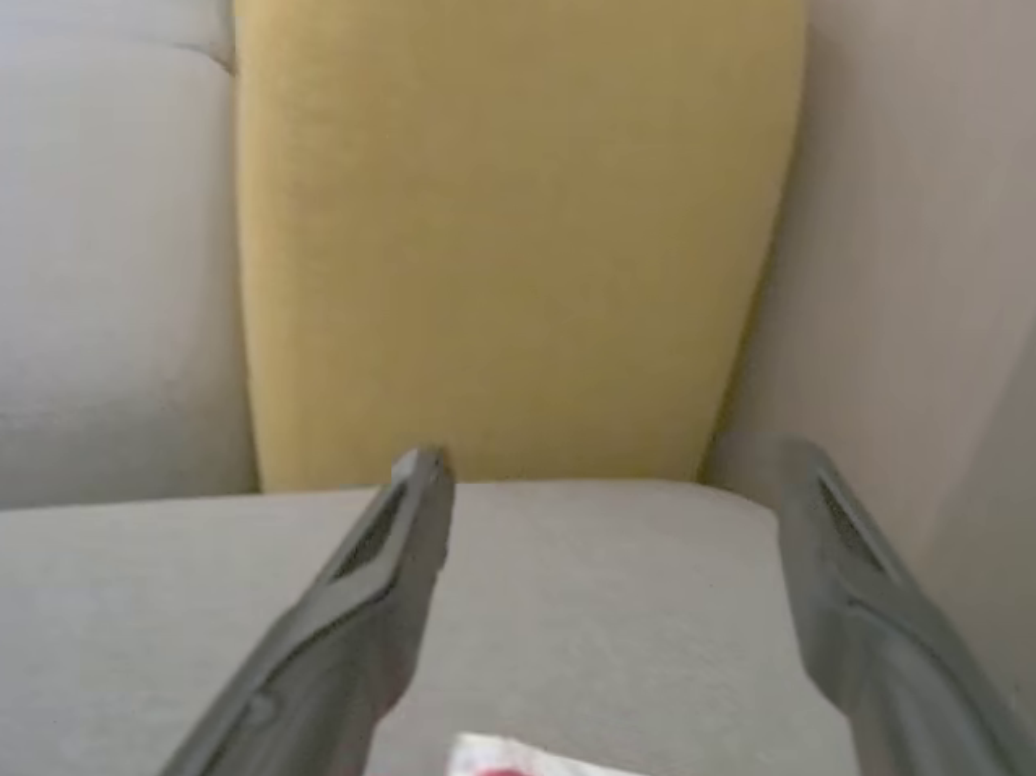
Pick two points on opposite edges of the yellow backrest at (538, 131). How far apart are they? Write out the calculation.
Real span ≈ 30.0 cm
Edge pixels: (239, 138), (794, 126)
Apparent span = √((794 − 239)² + (138 − 126)²) = 555 px
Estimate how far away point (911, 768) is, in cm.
6.6
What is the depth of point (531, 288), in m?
0.440
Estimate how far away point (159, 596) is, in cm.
29.4
